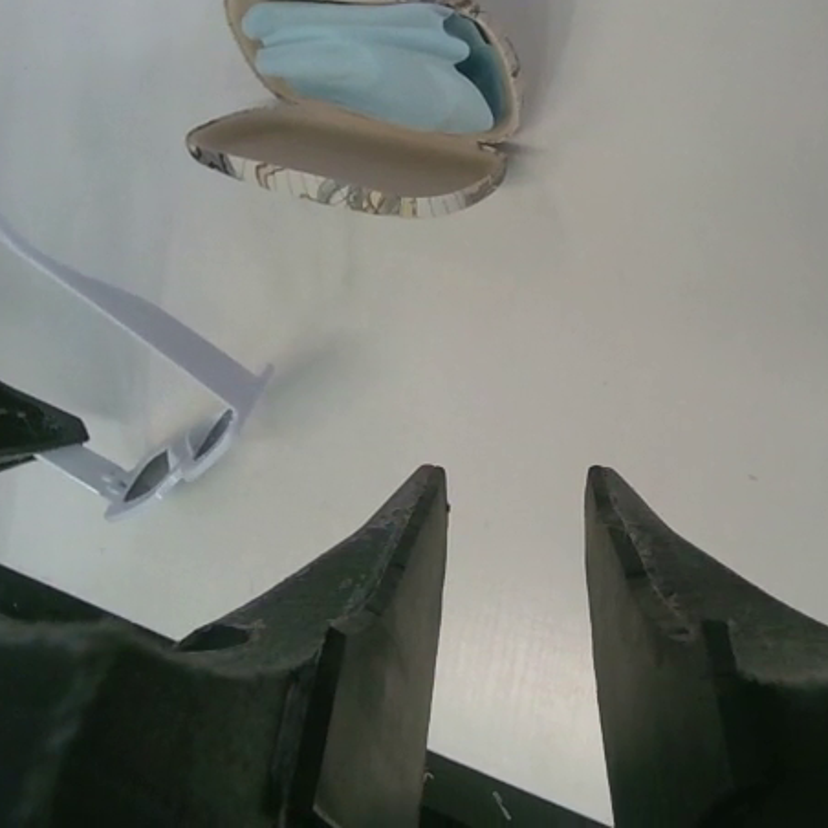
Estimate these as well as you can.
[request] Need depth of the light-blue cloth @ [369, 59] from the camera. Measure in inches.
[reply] Approximately 13.1 inches
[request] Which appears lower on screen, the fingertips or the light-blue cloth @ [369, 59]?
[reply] The fingertips
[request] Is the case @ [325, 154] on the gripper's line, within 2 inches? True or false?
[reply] False
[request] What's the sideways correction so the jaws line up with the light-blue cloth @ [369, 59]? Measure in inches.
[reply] 2.5 inches left
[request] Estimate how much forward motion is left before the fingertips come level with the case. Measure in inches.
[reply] Approximately 8.2 inches
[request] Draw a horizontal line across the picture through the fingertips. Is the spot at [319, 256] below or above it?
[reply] Above
